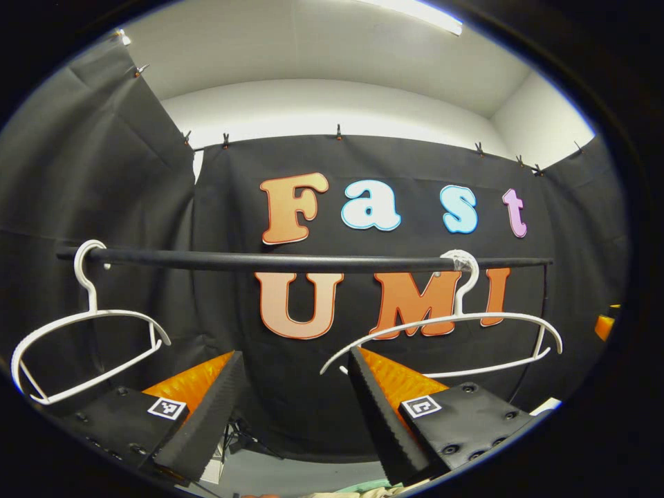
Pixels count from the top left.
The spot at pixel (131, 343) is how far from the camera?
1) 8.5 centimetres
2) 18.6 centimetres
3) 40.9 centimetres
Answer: 3
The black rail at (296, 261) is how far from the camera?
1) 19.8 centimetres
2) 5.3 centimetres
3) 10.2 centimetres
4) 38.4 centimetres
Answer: 1
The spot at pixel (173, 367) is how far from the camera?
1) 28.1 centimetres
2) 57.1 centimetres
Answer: 2
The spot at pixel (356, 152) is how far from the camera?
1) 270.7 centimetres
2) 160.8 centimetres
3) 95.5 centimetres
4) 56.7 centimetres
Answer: 3
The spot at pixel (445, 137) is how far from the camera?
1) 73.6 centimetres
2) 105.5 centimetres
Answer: 2
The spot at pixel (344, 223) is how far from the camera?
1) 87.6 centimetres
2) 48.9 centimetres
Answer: 1
